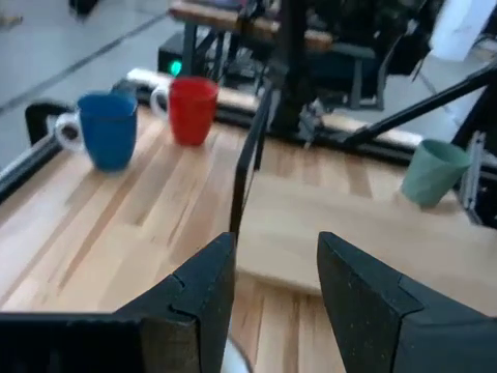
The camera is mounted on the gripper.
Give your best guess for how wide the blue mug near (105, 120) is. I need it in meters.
0.116 meters
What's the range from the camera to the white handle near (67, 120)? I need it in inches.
19.0 inches
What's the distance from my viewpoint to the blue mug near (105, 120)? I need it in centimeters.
46.7 centimeters
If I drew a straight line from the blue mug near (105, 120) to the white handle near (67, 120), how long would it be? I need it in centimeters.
6.2 centimeters
